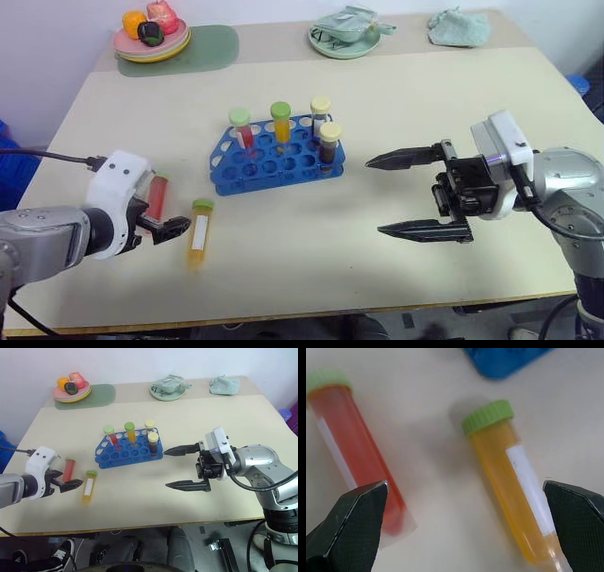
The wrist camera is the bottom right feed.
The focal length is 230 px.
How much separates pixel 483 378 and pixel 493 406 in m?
0.040

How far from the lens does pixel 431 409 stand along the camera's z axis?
6.66 inches

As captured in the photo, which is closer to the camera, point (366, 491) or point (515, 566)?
point (366, 491)

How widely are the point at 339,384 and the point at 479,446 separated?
10.4 cm

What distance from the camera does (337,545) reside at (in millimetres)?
57

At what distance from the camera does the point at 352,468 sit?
0.460 ft

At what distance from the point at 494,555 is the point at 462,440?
85 mm

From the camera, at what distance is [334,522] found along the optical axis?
0.062m

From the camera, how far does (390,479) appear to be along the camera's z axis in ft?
0.490

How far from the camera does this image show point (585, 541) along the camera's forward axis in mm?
72

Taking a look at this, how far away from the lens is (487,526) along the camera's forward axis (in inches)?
6.24

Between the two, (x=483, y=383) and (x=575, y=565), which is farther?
(x=483, y=383)

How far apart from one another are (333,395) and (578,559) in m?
0.162

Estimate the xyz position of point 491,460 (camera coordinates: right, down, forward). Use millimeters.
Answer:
(24, 0, 148)

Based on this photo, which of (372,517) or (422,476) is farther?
(422,476)

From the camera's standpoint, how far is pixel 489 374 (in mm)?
170

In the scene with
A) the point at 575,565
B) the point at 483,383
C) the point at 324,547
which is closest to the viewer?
the point at 324,547

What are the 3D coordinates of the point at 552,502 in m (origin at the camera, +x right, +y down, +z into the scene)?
(0.041, 0.018, 0.093)

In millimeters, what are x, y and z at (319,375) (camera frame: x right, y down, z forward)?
(-90, -57, 146)

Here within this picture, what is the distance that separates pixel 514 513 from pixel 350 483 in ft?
0.352

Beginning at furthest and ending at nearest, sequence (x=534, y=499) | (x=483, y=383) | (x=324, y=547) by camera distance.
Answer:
1. (x=483, y=383)
2. (x=534, y=499)
3. (x=324, y=547)

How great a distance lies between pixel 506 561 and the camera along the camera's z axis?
0.510 ft

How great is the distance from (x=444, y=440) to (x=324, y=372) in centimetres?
9.4
